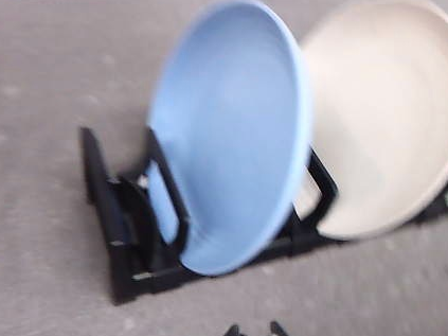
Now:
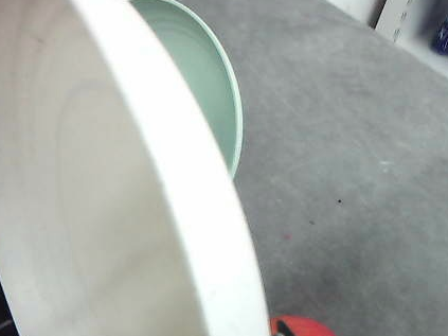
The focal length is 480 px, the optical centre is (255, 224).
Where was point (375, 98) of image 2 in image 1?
out of view
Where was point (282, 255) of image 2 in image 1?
out of view
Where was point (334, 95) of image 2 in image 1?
out of view
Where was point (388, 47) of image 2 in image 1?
out of view
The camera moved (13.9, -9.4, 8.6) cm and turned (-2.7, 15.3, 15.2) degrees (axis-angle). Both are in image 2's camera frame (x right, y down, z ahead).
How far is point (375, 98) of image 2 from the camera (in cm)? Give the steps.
Same point in image 1: out of view, so can't triangulate
Depth ≈ 70.6 cm
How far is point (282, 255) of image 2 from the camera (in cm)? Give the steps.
Same point in image 1: out of view, so can't triangulate
Depth ≈ 47.7 cm
